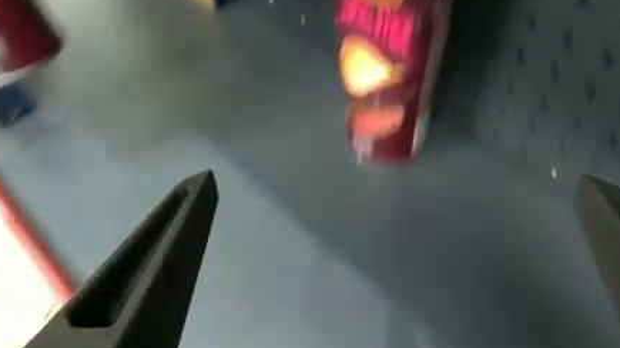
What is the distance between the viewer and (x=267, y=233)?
354 millimetres

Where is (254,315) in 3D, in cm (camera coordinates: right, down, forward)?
(-3.7, 9.7, 31.5)

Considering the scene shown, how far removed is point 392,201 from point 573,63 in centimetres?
15.7

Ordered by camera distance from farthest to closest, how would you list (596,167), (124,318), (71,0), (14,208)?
(71,0)
(14,208)
(596,167)
(124,318)

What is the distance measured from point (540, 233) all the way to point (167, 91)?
360 mm

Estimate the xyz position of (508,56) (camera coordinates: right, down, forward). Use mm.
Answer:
(134, -80, 304)

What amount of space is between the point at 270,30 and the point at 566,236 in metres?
0.36

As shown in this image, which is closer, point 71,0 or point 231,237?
point 231,237

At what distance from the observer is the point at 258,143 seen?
41.1cm

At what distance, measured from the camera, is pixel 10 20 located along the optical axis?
289 mm

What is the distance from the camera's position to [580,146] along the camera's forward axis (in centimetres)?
29.6

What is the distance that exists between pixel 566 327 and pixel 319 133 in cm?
24.4

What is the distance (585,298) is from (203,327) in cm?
25.7

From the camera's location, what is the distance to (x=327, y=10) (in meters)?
0.43

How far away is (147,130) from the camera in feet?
1.45

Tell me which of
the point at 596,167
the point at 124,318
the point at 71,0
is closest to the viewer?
the point at 124,318

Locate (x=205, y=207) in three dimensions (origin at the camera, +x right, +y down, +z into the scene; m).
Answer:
(-0.025, 0.008, 0.116)

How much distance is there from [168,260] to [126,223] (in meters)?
0.31

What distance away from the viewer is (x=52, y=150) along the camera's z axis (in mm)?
441

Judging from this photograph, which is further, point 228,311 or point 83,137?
point 83,137

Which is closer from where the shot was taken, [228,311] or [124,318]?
[124,318]

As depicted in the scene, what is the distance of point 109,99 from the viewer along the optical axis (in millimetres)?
476

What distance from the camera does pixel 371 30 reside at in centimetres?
27.8
